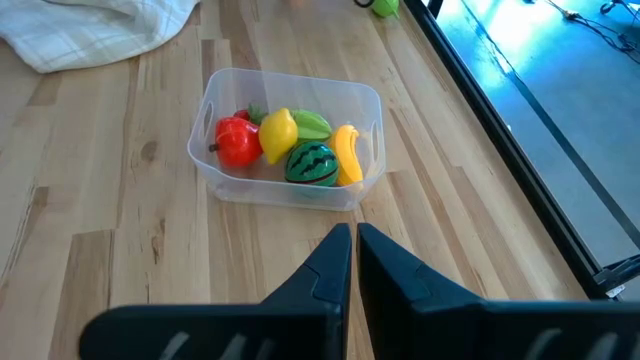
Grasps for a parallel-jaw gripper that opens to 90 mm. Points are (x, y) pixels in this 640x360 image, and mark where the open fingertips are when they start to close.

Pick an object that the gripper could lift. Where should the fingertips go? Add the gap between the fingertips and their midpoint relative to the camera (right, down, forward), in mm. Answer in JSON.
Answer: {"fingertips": [[311, 180], [313, 220]], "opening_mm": 51, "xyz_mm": [-16, 20, 358]}

